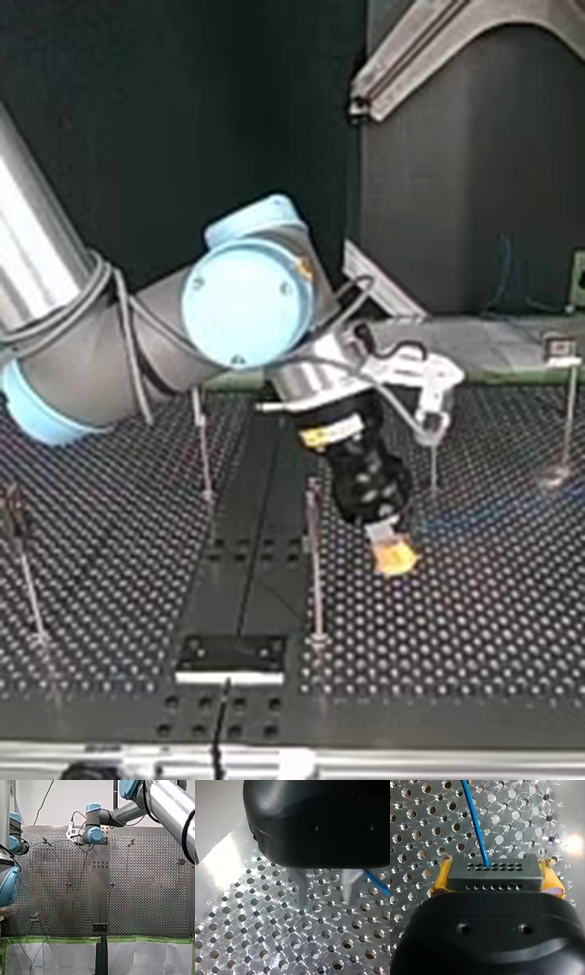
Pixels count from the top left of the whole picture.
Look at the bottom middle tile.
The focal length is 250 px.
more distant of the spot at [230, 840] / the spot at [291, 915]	spot at [230, 840]
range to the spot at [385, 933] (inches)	8
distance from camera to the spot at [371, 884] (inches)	9
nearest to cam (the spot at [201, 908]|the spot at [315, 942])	spot at [315, 942]
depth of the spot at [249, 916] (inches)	9
